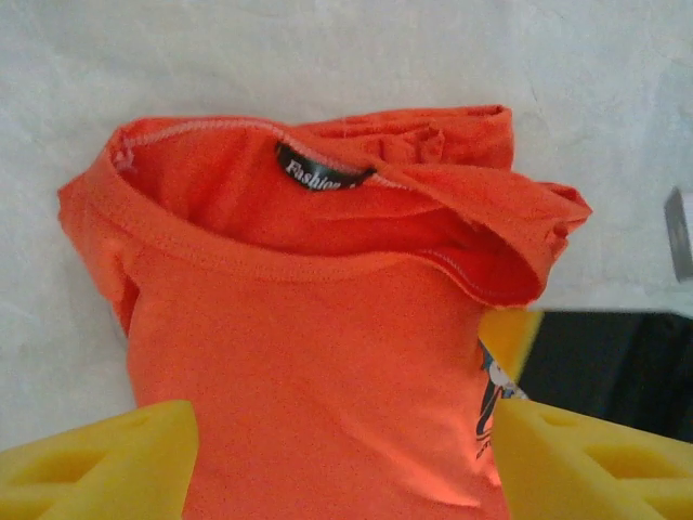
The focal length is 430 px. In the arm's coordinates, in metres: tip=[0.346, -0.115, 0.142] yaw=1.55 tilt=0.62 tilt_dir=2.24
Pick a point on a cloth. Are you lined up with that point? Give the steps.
Cloth: at (301, 306)
Spot straight below the gripper: (224, 328)
Error right in the picture ≈ 0.035 m
Error up in the picture ≈ 0.007 m
Picture right, in the arm's axes = (cos(yaw), sin(yaw)) = (cos(1.55), sin(1.55)) = (0.021, 1.000)
Picture up, in the arm's axes = (-sin(yaw), cos(yaw)) = (-1.000, 0.021)
Move = error right × picture right + error up × picture up = 0.035 × (0.021, 1.000) + 0.007 × (-1.000, 0.021) = (-0.006, 0.035) m
New position = tip + move = (0.346, -0.115) + (-0.006, 0.035) = (0.340, -0.080) m
Length of the move = √((-0.006)² + 0.035²) = 0.036 m
Lined up (within 0.02 m)? 0.036 ≥ 0.02, so no
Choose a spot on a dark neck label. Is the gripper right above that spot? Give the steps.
Dark neck label: at (314, 176)
Spot straight below the gripper: (224, 328)
Error right in the picture ≈ 0.038 m
Error up in the picture ≈ 0.065 m
Picture right, in the arm's axes = (cos(yaw), sin(yaw)) = (cos(1.55), sin(1.55)) = (0.021, 1.000)
Picture up, in the arm's axes = (-sin(yaw), cos(yaw)) = (-1.000, 0.021)
Move = error right × picture right + error up × picture up = 0.038 × (0.021, 1.000) + 0.065 × (-1.000, 0.021) = (-0.064, 0.039) m
New position = tip + move = (0.346, -0.115) + (-0.064, 0.039) = (0.282, -0.076) m
Length of the move = √((-0.064)² + 0.039²) = 0.075 m
Lined up (within 0.02 m)? 0.075 ≥ 0.02, so no
